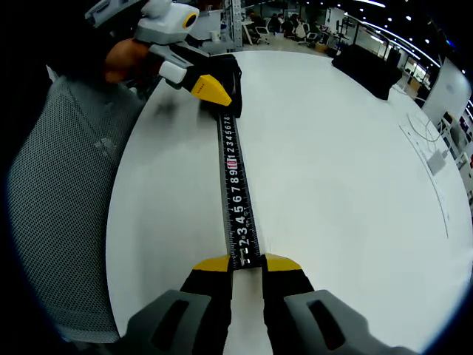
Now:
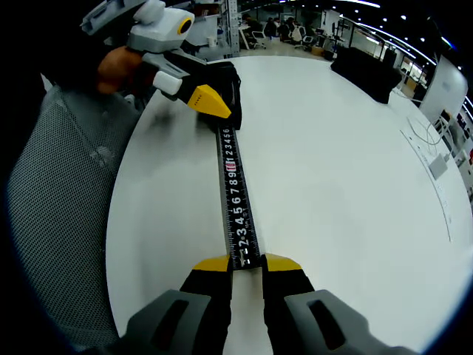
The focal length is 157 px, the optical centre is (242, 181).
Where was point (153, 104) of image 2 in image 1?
[157, 93]
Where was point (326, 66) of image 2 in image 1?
[327, 62]
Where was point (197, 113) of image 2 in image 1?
[200, 101]
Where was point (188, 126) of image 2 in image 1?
[191, 114]
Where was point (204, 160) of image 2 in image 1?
[205, 145]
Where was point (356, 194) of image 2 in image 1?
[353, 183]
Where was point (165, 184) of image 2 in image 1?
[167, 168]
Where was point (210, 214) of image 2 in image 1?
[209, 195]
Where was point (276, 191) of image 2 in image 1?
[274, 175]
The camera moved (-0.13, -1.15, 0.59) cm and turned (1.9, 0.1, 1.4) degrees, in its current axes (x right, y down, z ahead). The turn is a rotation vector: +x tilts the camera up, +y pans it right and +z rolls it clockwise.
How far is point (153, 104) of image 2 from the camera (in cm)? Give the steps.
Match in image 1: (157, 93)
Lens distortion: too large to triangulate
Depth ≈ 28.0 cm
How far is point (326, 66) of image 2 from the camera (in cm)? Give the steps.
Match in image 1: (327, 62)
Lens distortion: too large to triangulate
Depth ≈ 39.7 cm
